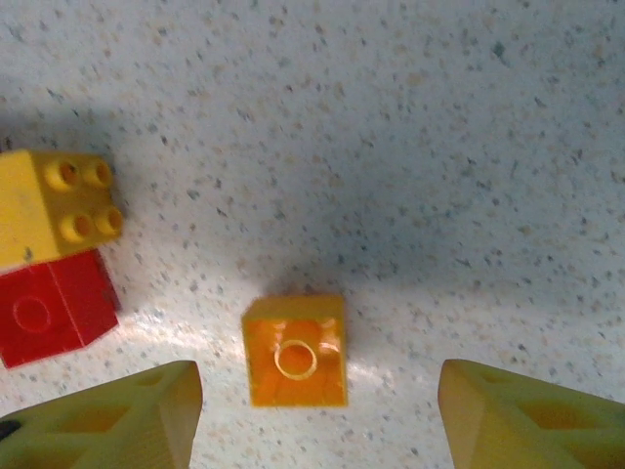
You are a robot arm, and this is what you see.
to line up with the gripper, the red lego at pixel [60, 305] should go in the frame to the right.
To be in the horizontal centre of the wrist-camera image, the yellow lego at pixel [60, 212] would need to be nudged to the right.
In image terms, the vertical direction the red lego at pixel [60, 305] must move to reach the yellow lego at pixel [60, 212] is up.
